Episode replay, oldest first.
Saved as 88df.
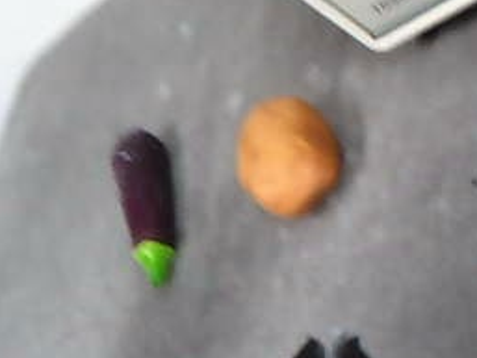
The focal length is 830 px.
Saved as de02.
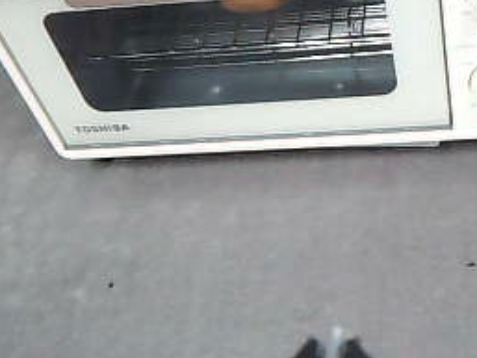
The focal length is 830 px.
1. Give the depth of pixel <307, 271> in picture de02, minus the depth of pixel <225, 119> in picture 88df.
-11.4 cm
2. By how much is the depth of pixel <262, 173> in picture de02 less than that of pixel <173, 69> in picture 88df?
16.4 cm
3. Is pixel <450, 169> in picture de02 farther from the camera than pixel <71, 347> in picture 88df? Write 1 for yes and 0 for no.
0
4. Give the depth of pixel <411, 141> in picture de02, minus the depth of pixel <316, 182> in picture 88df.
9.2 cm
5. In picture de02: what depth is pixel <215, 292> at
approximately 56.2 cm
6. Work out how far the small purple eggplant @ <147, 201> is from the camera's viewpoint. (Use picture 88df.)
approximately 65.5 cm
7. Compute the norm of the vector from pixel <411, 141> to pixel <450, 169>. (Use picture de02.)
approximately 3.5 cm
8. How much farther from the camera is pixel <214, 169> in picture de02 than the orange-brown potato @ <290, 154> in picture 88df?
14.9 cm
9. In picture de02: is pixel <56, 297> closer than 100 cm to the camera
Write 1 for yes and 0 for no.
1
